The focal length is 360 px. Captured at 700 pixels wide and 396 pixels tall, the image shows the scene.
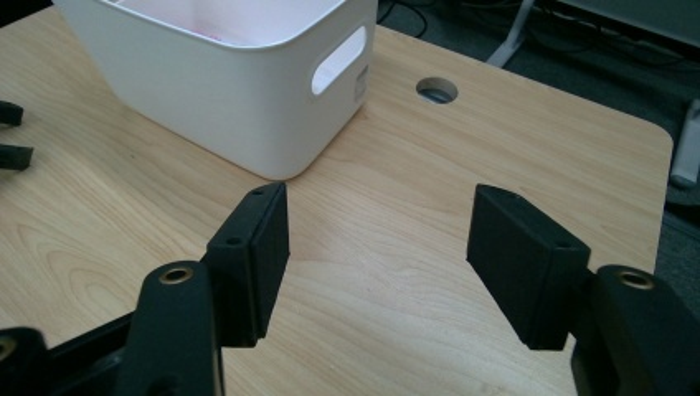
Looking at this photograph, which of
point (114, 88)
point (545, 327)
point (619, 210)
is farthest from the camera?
point (114, 88)

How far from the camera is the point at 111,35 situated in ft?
0.901

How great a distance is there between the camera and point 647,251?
30.9 centimetres

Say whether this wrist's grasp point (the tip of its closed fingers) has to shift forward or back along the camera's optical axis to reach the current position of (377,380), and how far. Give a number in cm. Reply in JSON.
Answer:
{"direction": "forward", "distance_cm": 13.4}

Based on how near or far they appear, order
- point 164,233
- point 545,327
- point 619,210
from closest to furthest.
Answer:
point 545,327 → point 164,233 → point 619,210

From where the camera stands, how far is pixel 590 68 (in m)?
1.556

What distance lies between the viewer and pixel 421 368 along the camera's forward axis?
25.1cm

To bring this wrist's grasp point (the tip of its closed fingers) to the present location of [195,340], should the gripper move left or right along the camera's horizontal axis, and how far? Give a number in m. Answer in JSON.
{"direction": "left", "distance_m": 0.031}

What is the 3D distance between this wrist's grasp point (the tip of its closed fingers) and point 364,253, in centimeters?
19.3

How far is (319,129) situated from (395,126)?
0.348 ft

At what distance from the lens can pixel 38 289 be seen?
0.914ft

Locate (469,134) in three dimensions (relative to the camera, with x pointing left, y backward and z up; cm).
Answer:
(-12.9, -38.6, 6.8)

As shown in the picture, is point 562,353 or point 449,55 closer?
point 562,353

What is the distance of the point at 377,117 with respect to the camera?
39.7cm

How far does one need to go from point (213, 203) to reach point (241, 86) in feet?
0.424

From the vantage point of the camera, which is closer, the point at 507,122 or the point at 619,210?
the point at 619,210

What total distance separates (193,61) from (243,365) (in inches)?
8.35

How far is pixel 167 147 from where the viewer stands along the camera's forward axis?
0.366 m

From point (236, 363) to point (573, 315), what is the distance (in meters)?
0.235

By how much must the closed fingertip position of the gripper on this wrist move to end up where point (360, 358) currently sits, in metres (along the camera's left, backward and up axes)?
(0.001, -0.142, -0.108)

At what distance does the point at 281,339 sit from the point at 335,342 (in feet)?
0.130

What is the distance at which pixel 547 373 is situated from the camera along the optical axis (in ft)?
0.824

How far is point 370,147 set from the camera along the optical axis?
0.370 meters

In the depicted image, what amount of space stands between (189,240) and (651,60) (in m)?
2.079

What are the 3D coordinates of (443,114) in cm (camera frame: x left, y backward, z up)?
(-10.6, -40.3, 9.3)

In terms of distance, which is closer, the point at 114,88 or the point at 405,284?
the point at 405,284

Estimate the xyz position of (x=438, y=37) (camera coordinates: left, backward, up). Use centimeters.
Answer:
(-41.7, -167.8, 75.4)
